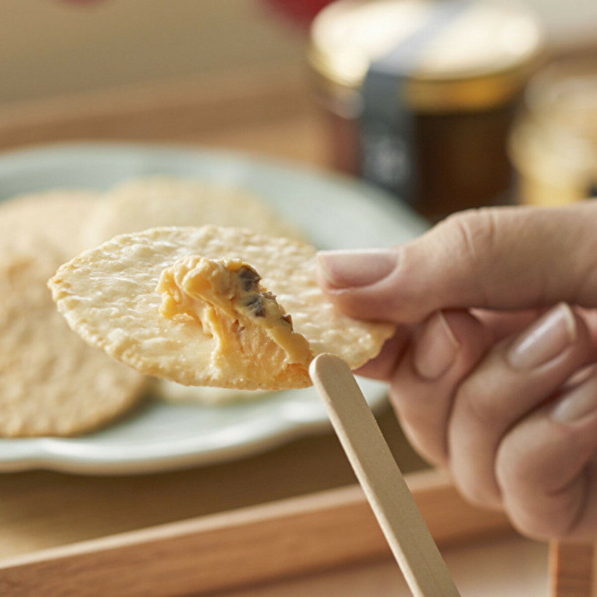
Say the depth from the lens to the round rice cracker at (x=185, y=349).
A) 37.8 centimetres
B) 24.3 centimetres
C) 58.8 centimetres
B
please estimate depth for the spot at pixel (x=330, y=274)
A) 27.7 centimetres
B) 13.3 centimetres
A
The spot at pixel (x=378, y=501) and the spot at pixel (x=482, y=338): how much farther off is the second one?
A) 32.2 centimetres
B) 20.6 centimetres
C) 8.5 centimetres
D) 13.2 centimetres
C
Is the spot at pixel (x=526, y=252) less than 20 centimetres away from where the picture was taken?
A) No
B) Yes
A
